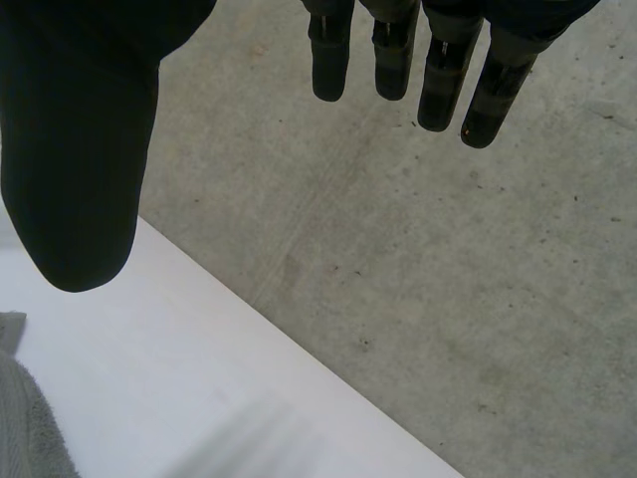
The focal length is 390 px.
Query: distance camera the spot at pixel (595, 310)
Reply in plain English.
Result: The spot at pixel (595, 310) sits about 557 millimeters away.
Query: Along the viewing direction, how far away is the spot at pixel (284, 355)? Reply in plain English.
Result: Close to 639 millimeters.
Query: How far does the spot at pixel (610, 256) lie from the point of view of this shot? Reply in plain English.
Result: Close to 552 millimeters.
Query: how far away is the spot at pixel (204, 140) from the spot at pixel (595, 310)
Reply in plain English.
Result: Around 719 millimeters.
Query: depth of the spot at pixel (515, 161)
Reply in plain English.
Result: About 593 millimeters.
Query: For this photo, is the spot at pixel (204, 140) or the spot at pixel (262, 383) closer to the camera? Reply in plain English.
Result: The spot at pixel (262, 383) is the nearer one.
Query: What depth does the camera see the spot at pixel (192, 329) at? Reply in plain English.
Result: I'd estimate 564 millimeters.
